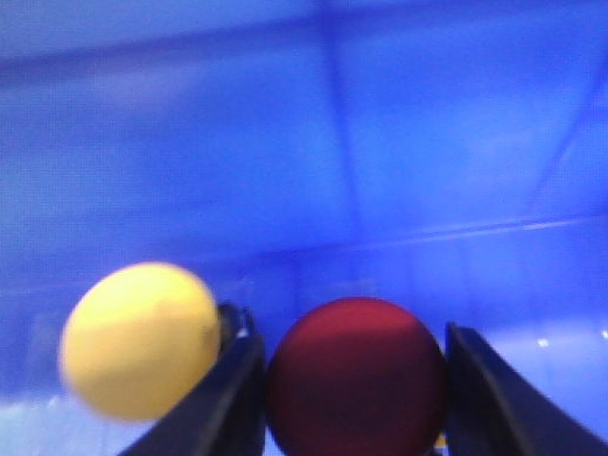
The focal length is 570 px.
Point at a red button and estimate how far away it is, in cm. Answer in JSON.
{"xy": [357, 388], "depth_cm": 10.7}
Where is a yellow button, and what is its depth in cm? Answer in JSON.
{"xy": [137, 339], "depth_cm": 13.5}
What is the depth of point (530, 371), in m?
0.183
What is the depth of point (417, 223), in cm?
19.5
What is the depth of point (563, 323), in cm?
18.9
